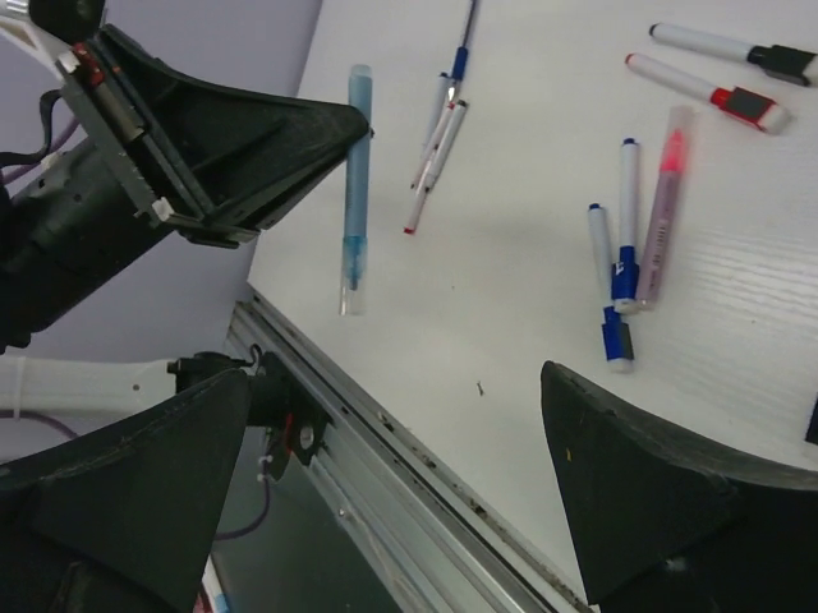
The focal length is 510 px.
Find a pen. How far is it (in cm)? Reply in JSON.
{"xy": [678, 141], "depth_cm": 28.7}
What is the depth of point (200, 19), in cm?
70.9
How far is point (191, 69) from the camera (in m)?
0.72
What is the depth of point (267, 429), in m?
0.64
